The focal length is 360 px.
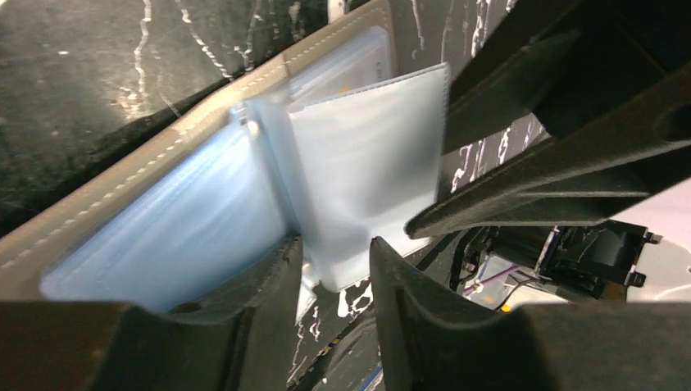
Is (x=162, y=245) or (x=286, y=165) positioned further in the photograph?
(x=286, y=165)

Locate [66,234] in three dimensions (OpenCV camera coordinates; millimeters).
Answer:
(-62, 9, 76)

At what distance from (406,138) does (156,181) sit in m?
0.078

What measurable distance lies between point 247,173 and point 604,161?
10.0 cm

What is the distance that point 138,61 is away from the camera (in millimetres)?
84

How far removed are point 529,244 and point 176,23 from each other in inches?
16.13

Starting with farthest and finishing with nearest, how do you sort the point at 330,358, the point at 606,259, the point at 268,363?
the point at 606,259, the point at 330,358, the point at 268,363

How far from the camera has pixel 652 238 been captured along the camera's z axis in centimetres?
34.0

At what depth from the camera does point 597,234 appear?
0.359m

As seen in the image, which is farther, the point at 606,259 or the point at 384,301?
the point at 606,259

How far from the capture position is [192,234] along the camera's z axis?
9.7 cm

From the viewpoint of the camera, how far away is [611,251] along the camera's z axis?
0.345 metres

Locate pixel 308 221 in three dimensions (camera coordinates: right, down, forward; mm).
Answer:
(-14, 10, 131)

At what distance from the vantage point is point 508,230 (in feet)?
1.368

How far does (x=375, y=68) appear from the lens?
0.443 feet

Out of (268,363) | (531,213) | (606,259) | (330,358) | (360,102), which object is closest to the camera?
(268,363)

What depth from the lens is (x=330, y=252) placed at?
0.141 meters

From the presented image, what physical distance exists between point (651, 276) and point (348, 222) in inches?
13.50

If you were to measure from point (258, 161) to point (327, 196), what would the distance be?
0.090 ft

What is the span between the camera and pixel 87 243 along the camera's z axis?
78 mm

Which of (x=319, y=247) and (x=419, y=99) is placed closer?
(x=419, y=99)

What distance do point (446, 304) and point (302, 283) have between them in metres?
0.092

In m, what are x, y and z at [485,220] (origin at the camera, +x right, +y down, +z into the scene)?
(0.051, 0.009, 0.129)
